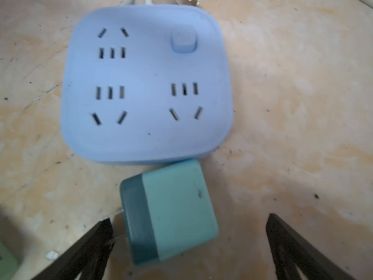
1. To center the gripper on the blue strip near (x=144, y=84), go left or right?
left
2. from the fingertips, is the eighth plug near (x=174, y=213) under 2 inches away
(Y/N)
Y
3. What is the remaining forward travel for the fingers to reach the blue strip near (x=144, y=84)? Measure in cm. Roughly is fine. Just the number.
3
